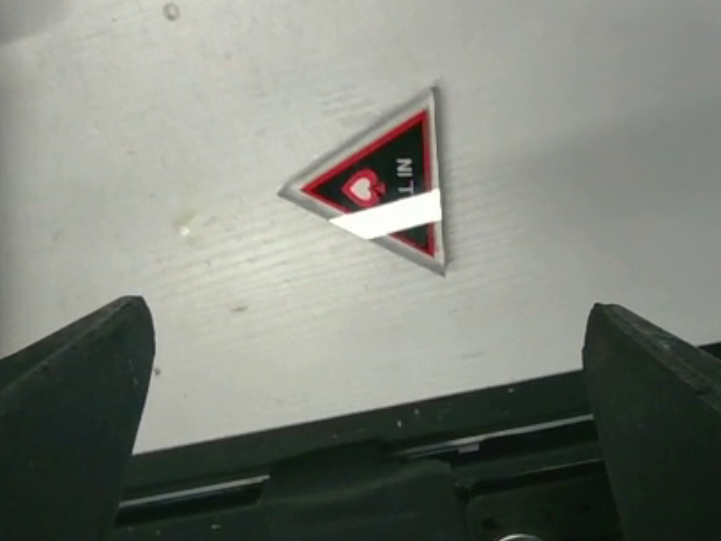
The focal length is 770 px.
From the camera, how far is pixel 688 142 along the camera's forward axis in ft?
0.882

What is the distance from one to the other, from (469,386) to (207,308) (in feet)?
0.369

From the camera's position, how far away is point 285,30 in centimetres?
27.7

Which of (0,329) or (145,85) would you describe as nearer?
(145,85)

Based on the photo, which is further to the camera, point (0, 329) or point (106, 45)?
point (0, 329)

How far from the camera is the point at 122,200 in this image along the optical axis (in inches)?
12.24

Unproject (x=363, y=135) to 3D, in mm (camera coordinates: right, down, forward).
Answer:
(1, -51, 284)

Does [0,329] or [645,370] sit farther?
[0,329]

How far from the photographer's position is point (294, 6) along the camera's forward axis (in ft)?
0.896

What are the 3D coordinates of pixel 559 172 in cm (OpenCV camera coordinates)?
(7.3, -3.6, 28.0)

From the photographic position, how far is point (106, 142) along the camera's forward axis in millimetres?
303

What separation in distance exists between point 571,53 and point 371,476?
197 millimetres

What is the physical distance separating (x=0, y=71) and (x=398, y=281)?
17.7 cm

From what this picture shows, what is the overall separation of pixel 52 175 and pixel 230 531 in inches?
7.02

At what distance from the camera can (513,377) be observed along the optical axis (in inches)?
12.29

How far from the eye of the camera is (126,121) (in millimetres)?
299

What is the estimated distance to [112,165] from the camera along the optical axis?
306mm
